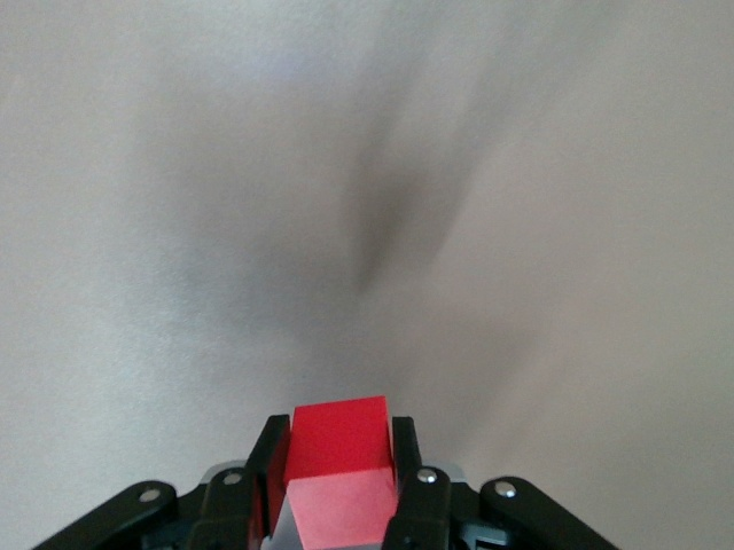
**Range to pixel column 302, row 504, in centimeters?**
14cm

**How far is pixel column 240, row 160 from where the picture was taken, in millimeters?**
198mm

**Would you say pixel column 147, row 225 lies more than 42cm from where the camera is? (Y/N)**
N

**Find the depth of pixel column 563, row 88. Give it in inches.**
8in

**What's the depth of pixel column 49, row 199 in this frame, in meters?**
0.19m

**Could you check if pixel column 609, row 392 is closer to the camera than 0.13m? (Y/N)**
N

